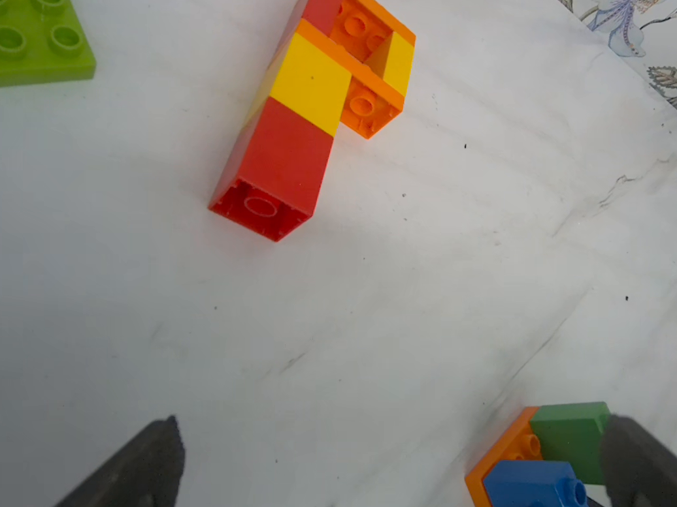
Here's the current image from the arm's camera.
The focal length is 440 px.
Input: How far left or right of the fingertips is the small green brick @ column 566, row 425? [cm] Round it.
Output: right 8cm
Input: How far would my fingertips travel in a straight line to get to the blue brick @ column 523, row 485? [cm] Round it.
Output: 12cm
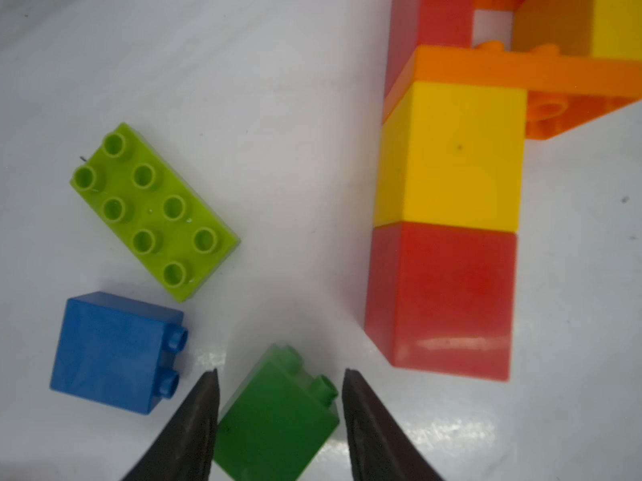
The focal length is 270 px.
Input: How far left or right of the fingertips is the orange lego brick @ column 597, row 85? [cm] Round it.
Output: right 9cm
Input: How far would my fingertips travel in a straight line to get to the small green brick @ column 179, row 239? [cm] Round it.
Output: 6cm
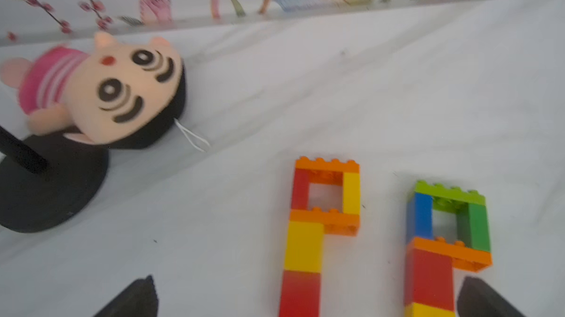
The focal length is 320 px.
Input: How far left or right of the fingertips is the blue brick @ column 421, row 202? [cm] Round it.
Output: right 10cm
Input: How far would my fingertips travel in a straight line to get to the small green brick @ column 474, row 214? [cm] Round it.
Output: 25cm
